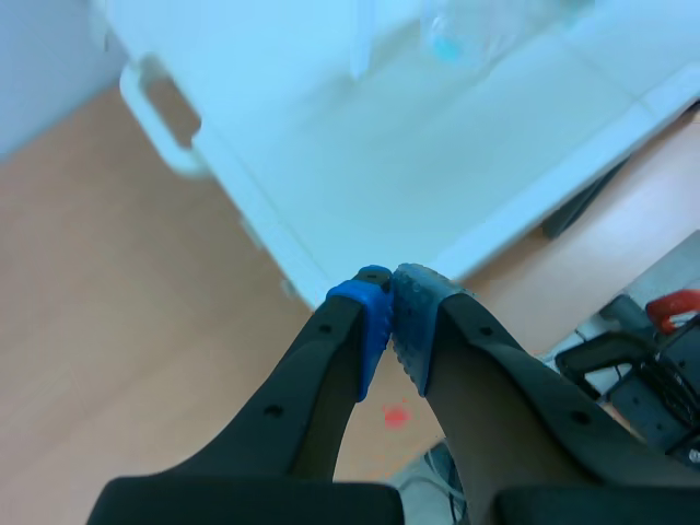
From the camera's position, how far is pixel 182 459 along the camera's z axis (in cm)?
49.2

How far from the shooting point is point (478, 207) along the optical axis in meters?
0.299

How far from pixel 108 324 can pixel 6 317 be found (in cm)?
15.4

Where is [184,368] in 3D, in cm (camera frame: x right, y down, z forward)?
(-20.7, 11.9, 52.4)

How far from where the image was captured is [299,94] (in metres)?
0.348

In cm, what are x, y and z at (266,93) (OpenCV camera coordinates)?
(-7.2, -14.6, 35.3)

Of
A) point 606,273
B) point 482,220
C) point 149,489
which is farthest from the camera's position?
point 606,273

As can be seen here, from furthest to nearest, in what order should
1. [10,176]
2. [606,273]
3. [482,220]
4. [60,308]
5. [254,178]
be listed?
[10,176] → [60,308] → [606,273] → [254,178] → [482,220]

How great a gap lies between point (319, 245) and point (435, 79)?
162mm

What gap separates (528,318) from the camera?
492 mm

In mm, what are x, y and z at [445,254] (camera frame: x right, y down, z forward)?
(62, -11, 291)

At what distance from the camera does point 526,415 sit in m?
0.069

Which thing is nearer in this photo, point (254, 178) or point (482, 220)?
point (482, 220)

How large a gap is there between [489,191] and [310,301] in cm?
14.7

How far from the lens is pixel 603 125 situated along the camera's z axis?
0.306m

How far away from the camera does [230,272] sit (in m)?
0.553

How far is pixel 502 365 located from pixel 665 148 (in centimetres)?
60.7

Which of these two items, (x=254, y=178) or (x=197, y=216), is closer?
(x=254, y=178)

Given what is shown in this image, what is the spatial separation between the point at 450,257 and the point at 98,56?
64.4 cm

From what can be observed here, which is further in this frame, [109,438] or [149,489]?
[109,438]

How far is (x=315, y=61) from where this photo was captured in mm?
356

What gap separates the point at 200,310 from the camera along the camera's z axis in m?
0.543

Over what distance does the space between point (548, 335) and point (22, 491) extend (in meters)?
0.641
